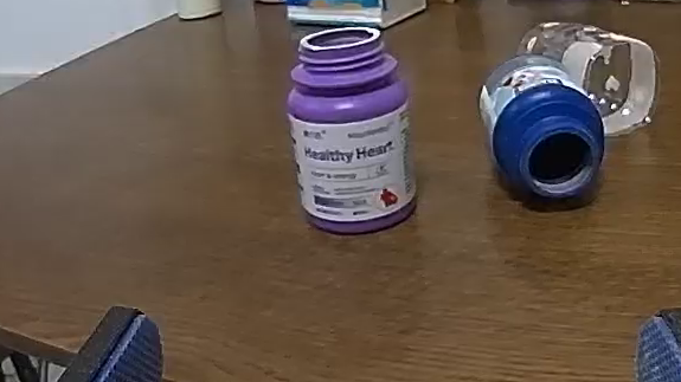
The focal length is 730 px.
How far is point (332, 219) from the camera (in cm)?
37.7
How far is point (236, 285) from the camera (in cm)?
34.1
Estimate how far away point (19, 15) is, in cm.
132.4
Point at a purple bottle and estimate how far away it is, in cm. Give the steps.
Location: (353, 148)
Edges: (289, 135), (409, 125)
Span in pixels = √((409 - 289)² + (135 - 125)²) = 120 px
Real span ≈ 6.2 cm
Depth = focal length · real span / span in pixels = 730 · 6.2 / 120 = 37.7 cm
